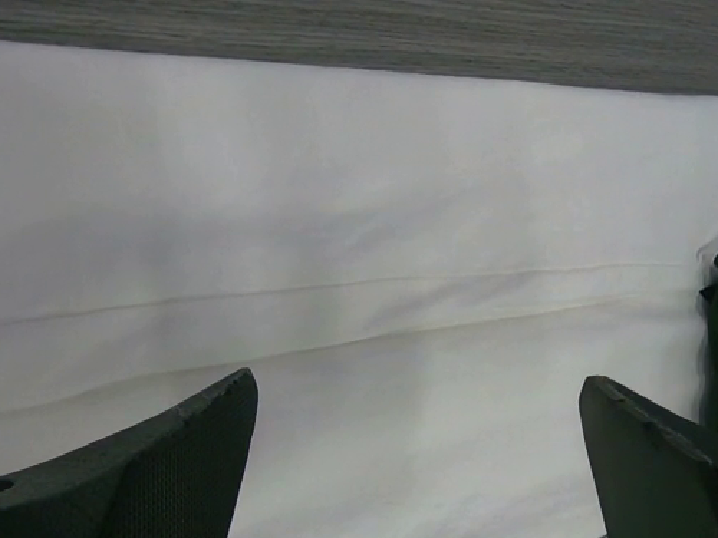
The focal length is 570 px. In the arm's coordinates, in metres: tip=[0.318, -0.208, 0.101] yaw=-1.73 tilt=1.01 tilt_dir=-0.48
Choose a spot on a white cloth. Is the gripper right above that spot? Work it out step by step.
White cloth: pixel (507, 240)
Where the gripper would land: (329, 375)
Gap right in the image ~ 0.084 m
Gap up in the image ~ 0.061 m
Image right, in the arm's axes = (cos(yaw), sin(yaw)) = (cos(-1.73), sin(-1.73)) = (-0.159, -0.987)
Image up, in the arm's axes = (-sin(yaw), cos(yaw)) = (0.987, -0.159)
Move = gap right * image right + gap up * image up = 0.084 * (-0.159, -0.987) + 0.061 * (0.987, -0.159) = (0.047, -0.093) m
Target = tip + move = (0.318, -0.208) + (0.047, -0.093) = (0.365, -0.301) m
Length of the move = sqrt(0.047**2 + (-0.093)**2) = 0.104 m
Lined up (within 0.02 m)? 0.104 >= 0.02, so no
